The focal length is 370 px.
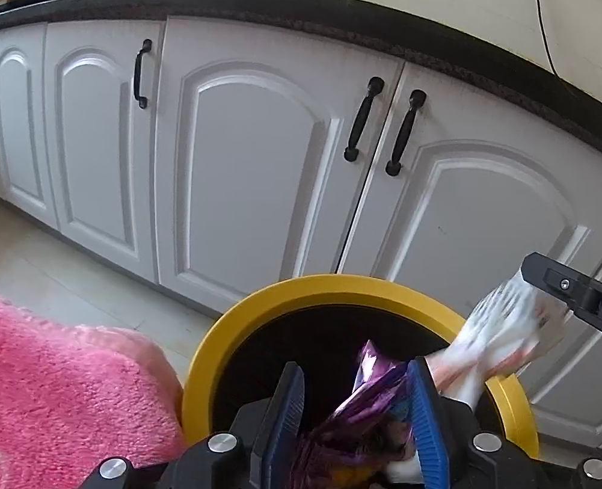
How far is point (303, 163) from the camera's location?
1.806 feet

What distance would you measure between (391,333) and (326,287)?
0.080 meters

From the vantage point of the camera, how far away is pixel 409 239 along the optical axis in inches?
21.51

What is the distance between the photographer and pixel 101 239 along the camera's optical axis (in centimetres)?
85.4

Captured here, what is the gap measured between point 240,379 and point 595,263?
52.8 centimetres

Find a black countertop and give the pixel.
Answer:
(353, 17)

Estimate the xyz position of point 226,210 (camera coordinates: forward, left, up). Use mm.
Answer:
(652, 134, 62)

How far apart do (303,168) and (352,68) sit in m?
0.170

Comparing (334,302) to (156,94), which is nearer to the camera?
(334,302)

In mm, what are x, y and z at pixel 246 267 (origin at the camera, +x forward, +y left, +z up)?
(706, 105, -44)

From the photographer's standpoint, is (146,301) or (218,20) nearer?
(218,20)

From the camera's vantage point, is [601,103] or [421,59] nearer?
[421,59]

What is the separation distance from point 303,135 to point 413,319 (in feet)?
1.050

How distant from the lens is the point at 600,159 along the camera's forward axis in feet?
1.201

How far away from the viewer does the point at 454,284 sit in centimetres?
55.3

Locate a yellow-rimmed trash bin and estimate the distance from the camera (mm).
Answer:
(207, 359), 244 mm

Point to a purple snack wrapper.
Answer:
(353, 426)

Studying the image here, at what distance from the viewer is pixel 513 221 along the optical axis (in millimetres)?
464

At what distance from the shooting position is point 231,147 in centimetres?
58.2

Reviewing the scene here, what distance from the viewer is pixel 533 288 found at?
6.97 inches
